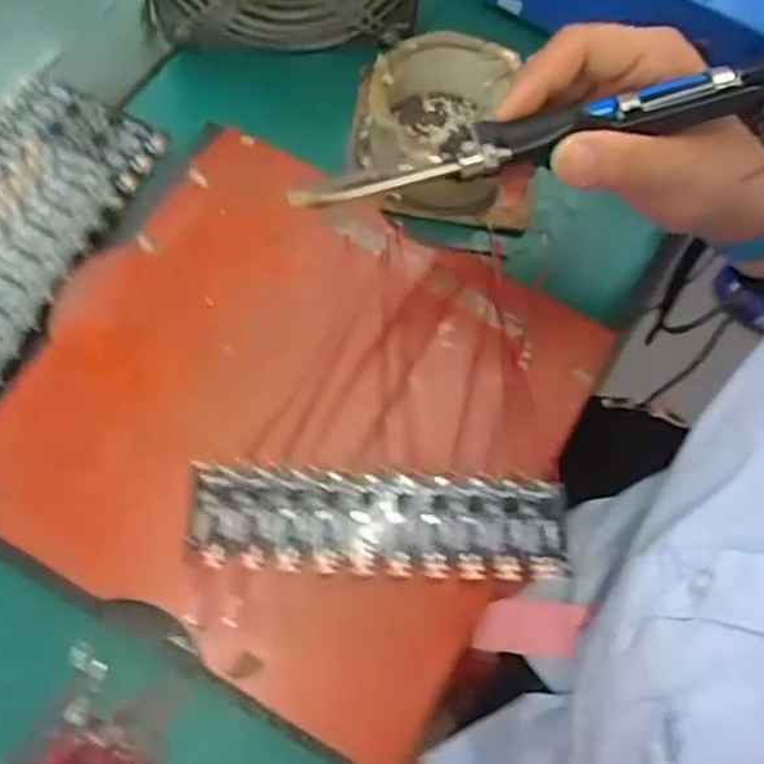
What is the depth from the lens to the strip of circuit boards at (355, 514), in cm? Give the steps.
Opposite edges: (187, 518), (565, 535)
Actual span parallel to the image plane ≈ 16.6 cm
Apparent span = √((565 - 187)² + (535 - 518)²) = 378 px
Focal length ≈ 750 px
Depth = focal length × actual span / apparent span = 750 × 16.6 / 378 = 32.9 cm
